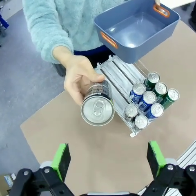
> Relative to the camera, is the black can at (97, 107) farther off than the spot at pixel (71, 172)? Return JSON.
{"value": false}
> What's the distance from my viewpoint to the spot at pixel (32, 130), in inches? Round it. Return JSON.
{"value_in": 27}
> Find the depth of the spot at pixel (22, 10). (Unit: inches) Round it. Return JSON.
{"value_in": 94}
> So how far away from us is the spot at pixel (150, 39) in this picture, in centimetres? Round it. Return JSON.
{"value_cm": 40}
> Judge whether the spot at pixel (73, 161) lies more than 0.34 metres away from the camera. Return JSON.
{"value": true}
